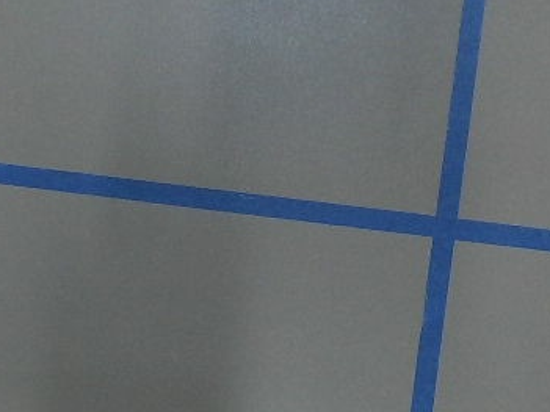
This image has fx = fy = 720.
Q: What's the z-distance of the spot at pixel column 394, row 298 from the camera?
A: Approximately 0.343 meters.
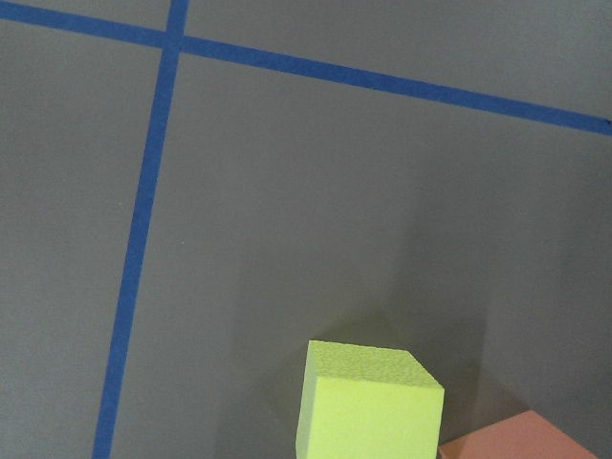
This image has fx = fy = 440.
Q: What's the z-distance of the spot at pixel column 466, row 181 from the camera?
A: Approximately 0.266 meters.
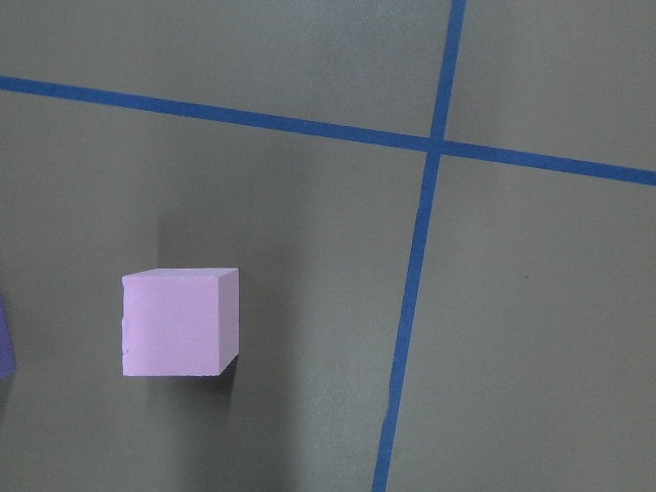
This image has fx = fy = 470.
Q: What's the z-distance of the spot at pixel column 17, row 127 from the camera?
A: Approximately 0.350 meters.
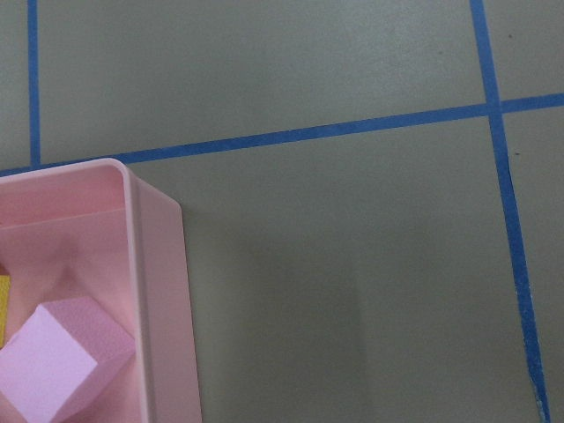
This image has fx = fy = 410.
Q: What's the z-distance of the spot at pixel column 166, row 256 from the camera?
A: Approximately 0.293 meters.
